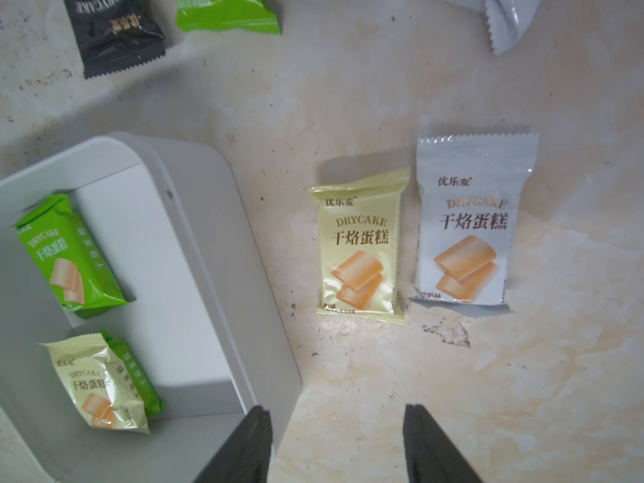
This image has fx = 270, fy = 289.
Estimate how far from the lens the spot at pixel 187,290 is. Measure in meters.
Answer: 0.197m
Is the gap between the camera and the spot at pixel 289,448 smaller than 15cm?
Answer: no
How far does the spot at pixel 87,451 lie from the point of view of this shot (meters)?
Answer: 0.212m
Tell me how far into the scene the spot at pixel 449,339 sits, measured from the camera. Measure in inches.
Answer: 6.4in
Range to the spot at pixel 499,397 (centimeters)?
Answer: 16.4cm
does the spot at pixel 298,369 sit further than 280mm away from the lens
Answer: no
